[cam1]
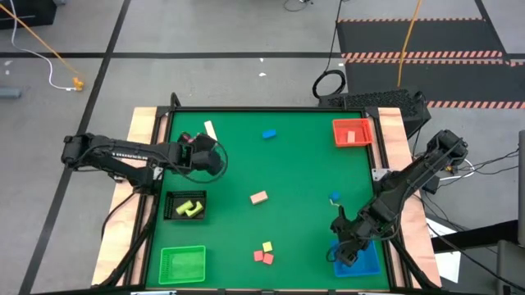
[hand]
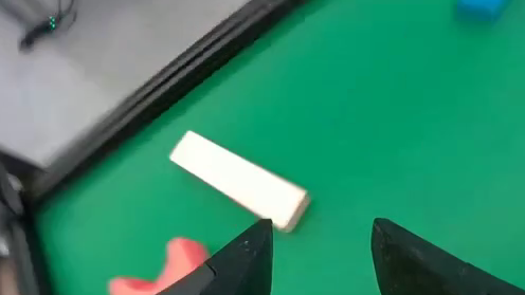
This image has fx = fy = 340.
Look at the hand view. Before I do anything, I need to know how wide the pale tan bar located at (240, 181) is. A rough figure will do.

roughly 31 mm

